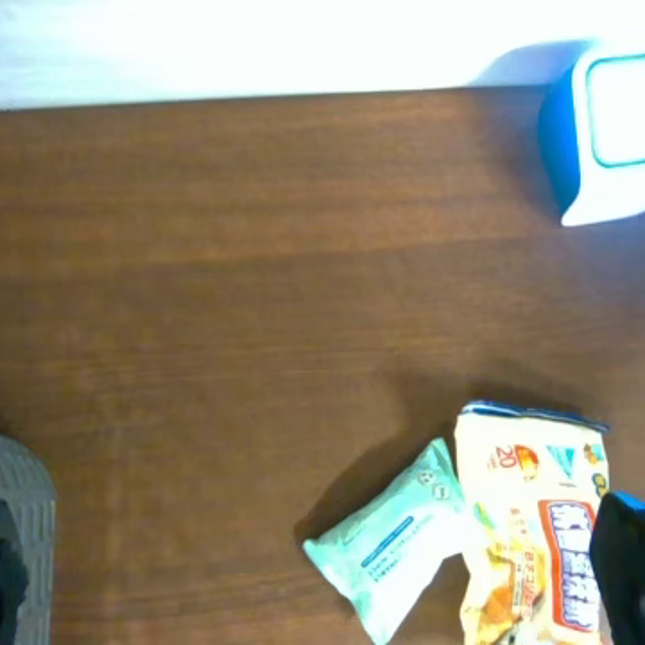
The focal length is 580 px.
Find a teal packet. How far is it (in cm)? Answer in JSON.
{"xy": [382, 552], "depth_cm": 41.6}
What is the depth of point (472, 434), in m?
0.424
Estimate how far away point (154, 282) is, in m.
0.477
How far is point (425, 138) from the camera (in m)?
0.523
